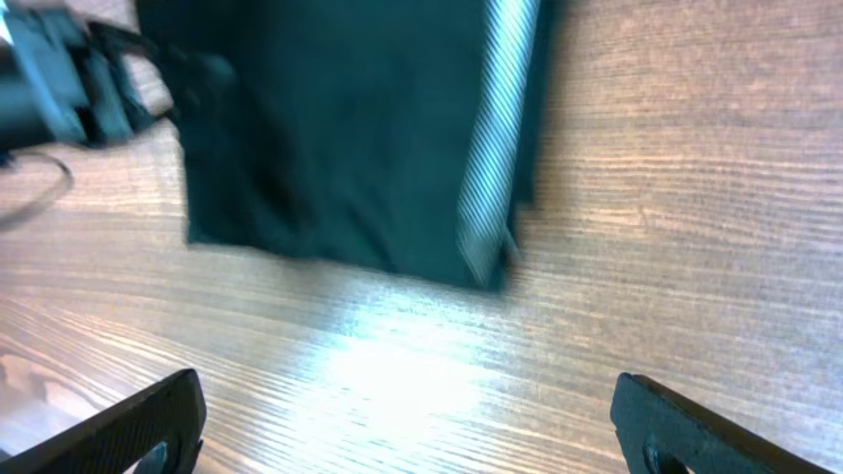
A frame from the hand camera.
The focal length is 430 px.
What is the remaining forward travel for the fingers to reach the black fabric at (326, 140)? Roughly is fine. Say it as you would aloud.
Twenty centimetres.
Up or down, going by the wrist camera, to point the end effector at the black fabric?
Up.
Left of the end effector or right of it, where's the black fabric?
Left.
